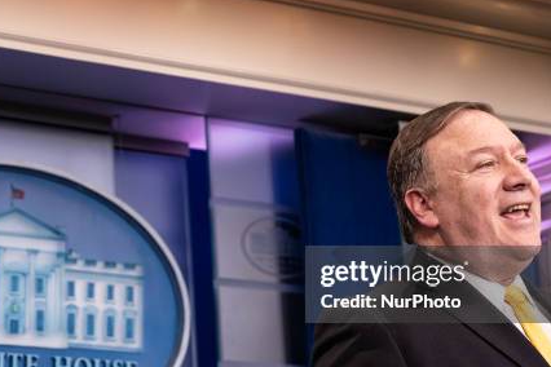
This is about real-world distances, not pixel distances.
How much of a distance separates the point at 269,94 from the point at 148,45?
1.53ft

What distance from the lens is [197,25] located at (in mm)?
4238

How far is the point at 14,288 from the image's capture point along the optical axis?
3986 mm

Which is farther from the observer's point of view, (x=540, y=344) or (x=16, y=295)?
(x=16, y=295)

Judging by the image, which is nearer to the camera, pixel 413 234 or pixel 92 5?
pixel 413 234

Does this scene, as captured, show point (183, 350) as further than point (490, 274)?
Yes

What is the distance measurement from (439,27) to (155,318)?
4.78ft

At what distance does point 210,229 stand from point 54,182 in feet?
1.82

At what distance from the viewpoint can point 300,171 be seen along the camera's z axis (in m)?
4.54

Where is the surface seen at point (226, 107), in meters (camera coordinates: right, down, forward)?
(-0.16, -0.25, 4.45)

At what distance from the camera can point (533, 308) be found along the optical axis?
1863 mm

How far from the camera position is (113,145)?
14.2 ft

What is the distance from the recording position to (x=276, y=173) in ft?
15.0

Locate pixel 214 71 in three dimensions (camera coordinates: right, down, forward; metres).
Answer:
(-0.20, -0.36, 4.25)

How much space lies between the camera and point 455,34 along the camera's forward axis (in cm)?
473

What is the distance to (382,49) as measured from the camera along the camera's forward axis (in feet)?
15.0

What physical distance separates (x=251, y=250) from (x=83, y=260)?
588mm

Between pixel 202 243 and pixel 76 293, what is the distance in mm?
520

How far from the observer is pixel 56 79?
163 inches

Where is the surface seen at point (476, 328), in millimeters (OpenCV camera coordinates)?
(267, 193, 1763)

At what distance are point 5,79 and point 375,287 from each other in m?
2.47
